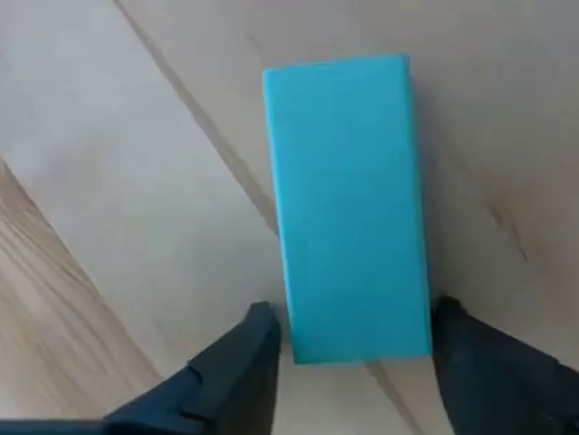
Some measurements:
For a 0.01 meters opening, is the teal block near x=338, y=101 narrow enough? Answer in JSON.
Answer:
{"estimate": false}
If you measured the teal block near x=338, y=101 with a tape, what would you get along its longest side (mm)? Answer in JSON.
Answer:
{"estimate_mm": 52}
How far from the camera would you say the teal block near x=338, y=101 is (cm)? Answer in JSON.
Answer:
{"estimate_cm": 7.8}
